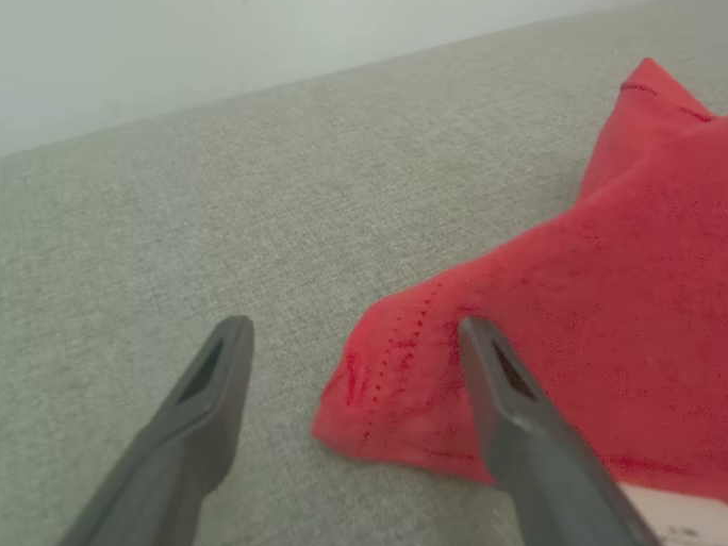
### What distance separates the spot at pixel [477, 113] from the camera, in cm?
roughly 23.3 cm

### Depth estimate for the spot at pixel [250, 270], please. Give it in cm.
roughly 15.0 cm

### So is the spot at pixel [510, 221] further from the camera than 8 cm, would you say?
yep

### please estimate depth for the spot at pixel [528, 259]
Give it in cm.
roughly 11.6 cm

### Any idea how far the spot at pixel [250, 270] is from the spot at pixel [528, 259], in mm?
roughly 77 mm

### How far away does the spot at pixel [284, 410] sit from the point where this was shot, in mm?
roughly 116 mm

